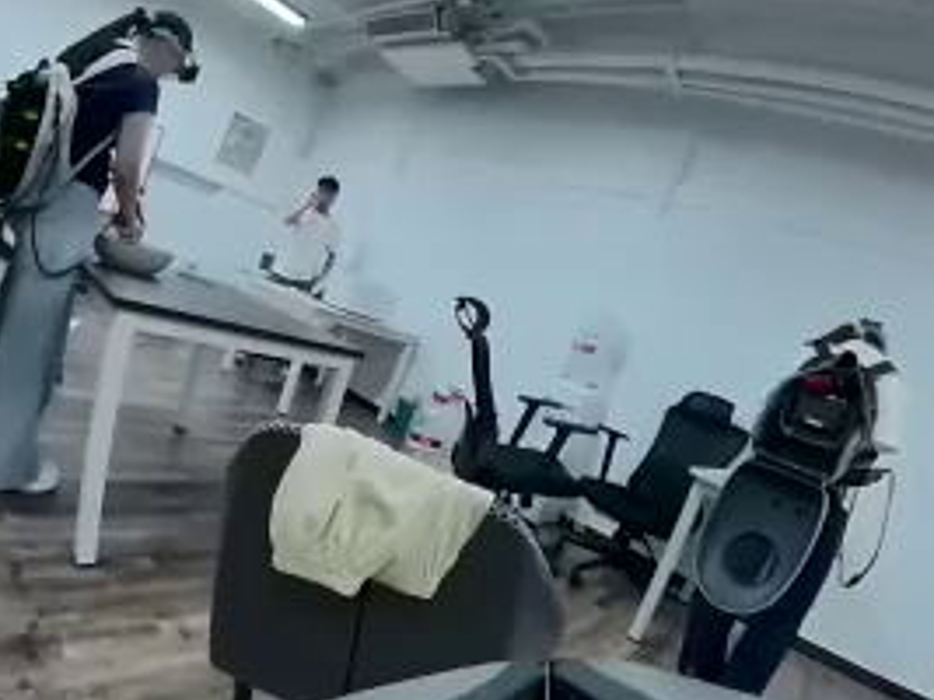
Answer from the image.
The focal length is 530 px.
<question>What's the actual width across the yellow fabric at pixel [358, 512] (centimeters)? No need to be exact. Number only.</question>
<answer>16</answer>
